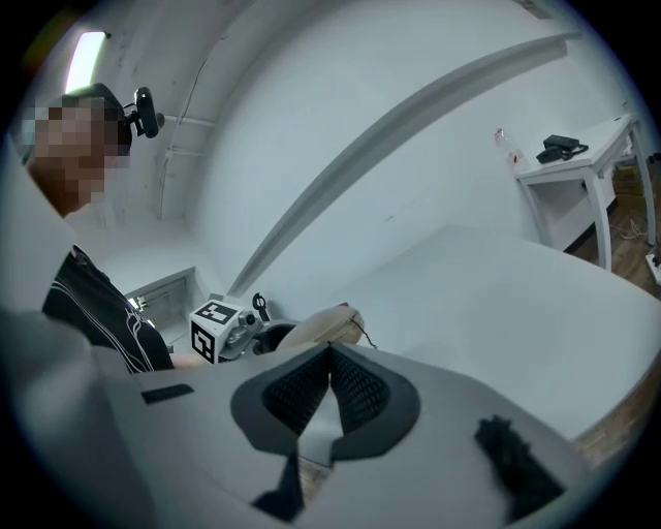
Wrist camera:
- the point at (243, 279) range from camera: 68.5 inches
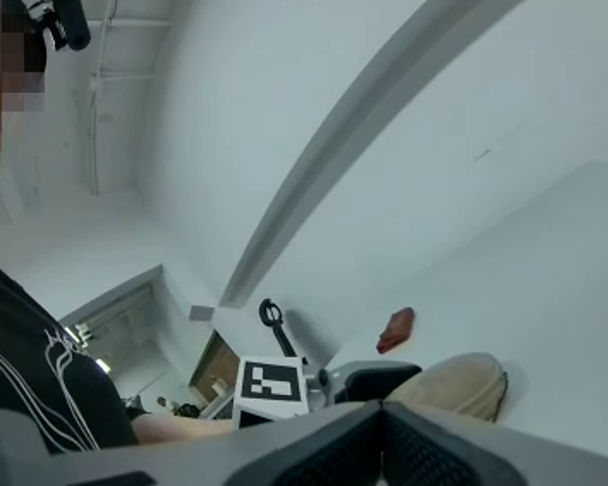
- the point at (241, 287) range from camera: 81.4 inches
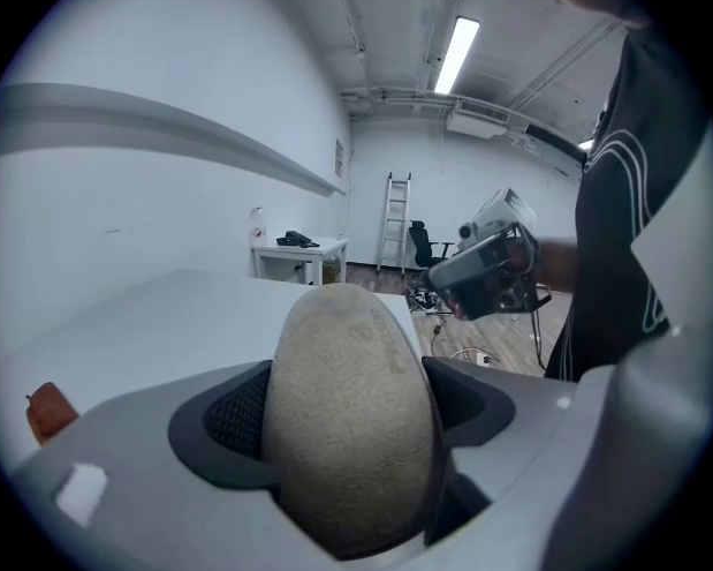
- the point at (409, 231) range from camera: 109.1 inches
